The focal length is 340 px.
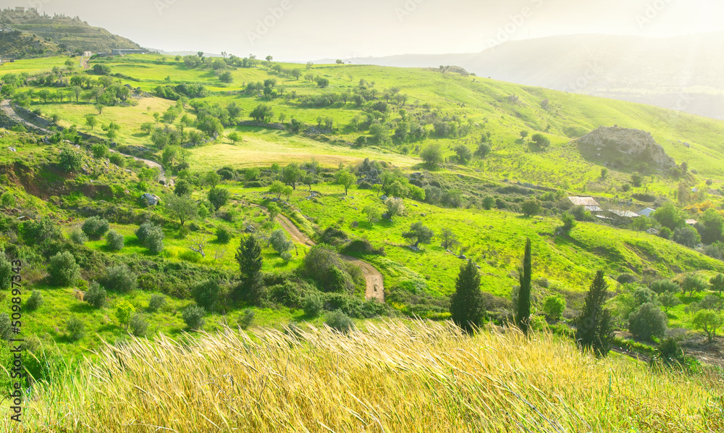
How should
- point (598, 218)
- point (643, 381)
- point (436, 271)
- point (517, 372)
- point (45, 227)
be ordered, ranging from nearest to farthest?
point (517, 372) → point (643, 381) → point (45, 227) → point (436, 271) → point (598, 218)

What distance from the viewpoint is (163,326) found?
71.3ft

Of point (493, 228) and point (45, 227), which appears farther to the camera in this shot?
point (493, 228)

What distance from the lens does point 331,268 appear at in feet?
114

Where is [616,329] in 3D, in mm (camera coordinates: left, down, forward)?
(-24854, 10995, 33625)

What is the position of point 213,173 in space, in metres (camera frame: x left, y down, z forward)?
(25.44, -7.40, 59.16)

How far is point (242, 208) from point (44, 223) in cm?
2647

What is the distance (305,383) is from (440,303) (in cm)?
3174

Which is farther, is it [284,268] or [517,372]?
[284,268]

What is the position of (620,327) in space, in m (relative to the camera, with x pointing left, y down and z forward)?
(-25.96, 11.18, 34.62)

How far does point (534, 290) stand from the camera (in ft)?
135

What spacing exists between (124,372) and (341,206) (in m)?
54.7

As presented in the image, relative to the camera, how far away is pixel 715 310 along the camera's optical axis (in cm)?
3522

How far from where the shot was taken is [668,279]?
156ft

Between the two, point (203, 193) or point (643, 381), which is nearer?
point (643, 381)

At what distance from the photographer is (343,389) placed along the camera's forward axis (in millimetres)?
4281

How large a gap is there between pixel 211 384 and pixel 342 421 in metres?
1.84

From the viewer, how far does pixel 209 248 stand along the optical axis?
35562mm

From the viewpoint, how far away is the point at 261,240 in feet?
132

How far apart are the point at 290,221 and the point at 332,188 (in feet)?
72.3

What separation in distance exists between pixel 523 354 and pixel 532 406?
197 centimetres

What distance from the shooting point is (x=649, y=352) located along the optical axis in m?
27.2

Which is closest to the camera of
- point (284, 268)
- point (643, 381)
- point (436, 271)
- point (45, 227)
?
point (643, 381)
